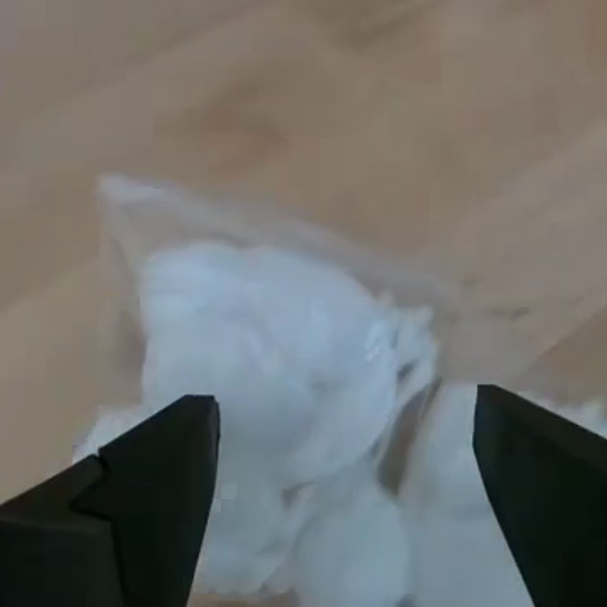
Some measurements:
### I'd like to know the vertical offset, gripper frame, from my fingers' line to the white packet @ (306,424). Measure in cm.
down by 1.3 cm

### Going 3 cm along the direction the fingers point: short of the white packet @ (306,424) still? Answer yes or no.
no

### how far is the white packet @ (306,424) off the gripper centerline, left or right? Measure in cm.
left by 0.7 cm

